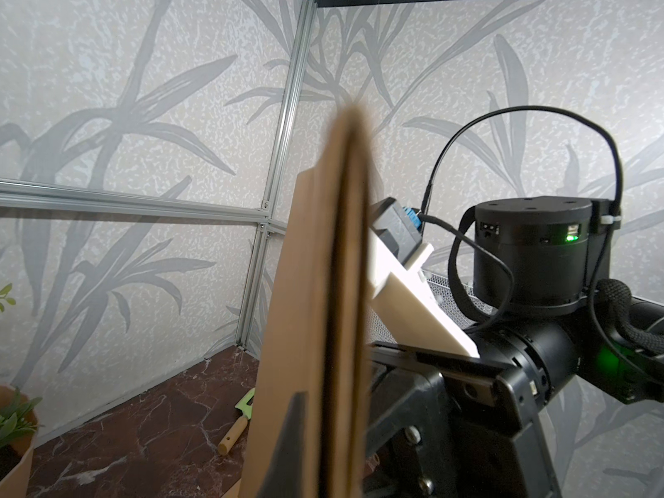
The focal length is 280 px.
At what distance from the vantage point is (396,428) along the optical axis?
126 millimetres

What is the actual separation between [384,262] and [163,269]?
61.0cm

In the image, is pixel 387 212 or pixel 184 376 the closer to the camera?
pixel 387 212

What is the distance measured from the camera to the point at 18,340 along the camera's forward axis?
391 mm

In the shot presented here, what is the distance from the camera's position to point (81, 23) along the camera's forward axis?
1.194 ft

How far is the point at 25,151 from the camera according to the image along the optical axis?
0.347 m

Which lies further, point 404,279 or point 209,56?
point 209,56

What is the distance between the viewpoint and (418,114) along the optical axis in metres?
0.693

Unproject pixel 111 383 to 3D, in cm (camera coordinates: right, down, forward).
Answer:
(-46.0, 26.2, 54.6)

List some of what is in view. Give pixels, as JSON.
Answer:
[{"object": "file bag", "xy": [314, 301]}]

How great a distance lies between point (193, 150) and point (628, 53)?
0.851 meters

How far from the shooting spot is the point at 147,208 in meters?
0.486

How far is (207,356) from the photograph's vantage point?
76.3 cm

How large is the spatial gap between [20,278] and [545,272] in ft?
2.028

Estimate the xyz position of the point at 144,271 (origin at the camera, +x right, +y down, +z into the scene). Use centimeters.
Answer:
(-39.2, 4.4, 55.3)

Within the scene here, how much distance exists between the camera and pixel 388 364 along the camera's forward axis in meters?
0.154

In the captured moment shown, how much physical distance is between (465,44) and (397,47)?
151 millimetres

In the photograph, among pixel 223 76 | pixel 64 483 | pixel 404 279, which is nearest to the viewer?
pixel 404 279
